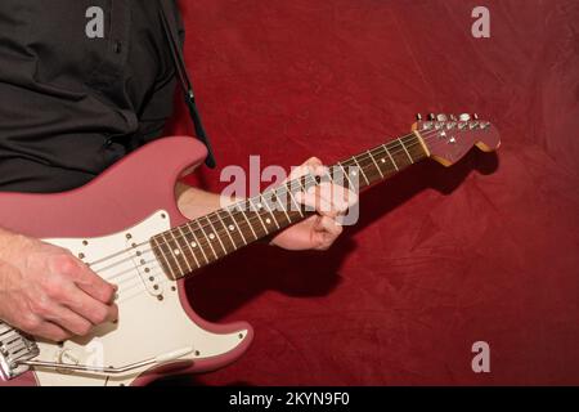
which one is more distant the spot at [282, 94] or the white pickguard at [135, 309]
the spot at [282, 94]

the spot at [158, 325] vs the spot at [264, 62], which is further away
the spot at [264, 62]

Looking at this photo, what's the depth of the guitar neck at [274, 210]?
1.30 meters

Check whether the distance from the camera to the headstock at [456, 135] is below 1 meter.
no

I want to know how far the guitar neck at [274, 210] is from the headstock at [456, 135].
0.30 meters

